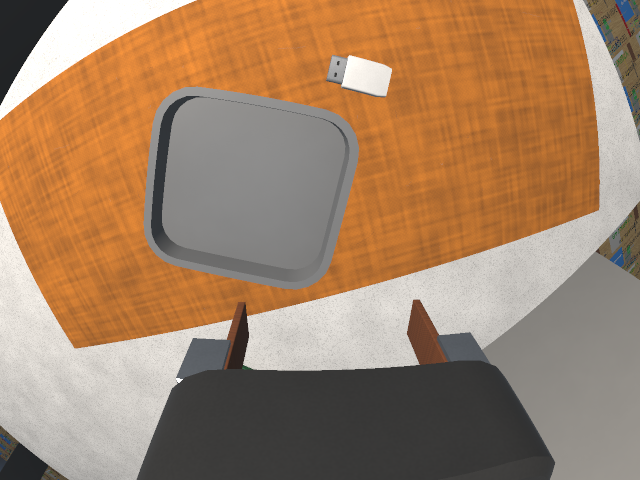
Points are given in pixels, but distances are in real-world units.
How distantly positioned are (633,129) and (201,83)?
1.413ft

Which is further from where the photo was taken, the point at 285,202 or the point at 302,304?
the point at 302,304

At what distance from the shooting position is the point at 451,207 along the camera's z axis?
0.254m

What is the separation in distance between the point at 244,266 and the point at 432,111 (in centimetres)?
18.5

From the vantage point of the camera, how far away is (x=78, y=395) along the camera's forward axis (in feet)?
1.053

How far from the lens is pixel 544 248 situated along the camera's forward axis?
276mm

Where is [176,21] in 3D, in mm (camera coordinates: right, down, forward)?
(-102, -161, 190)

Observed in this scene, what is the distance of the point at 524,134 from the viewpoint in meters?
0.234

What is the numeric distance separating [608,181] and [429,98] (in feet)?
0.755

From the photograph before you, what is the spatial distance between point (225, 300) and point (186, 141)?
0.136m

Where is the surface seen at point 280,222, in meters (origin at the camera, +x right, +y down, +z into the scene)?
(-0.030, -0.013, 0.248)

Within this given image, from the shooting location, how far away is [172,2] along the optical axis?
0.185 m

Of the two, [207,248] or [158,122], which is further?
[207,248]

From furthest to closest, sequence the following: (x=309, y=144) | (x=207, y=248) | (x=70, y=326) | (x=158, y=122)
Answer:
(x=70, y=326) → (x=207, y=248) → (x=309, y=144) → (x=158, y=122)

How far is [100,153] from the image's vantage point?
0.220m

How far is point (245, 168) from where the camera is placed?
23.2 centimetres

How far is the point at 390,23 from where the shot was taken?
0.660 ft
